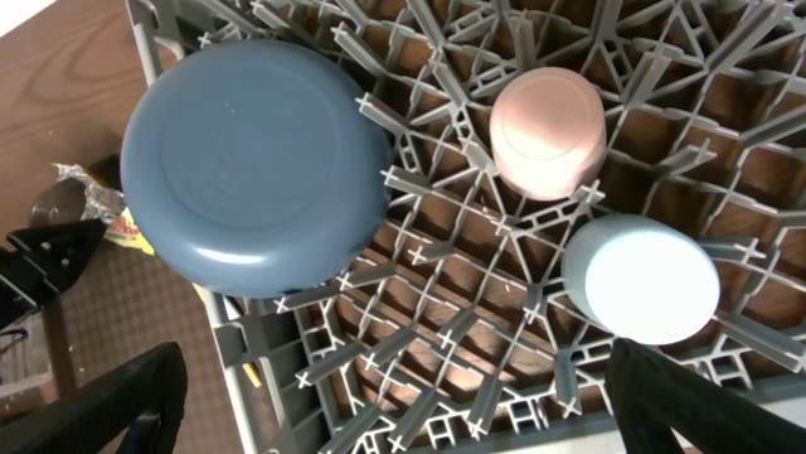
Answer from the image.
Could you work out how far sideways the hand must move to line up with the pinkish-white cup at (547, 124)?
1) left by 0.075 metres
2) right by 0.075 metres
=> 2
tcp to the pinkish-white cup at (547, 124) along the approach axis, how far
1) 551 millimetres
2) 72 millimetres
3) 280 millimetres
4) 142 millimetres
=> 4
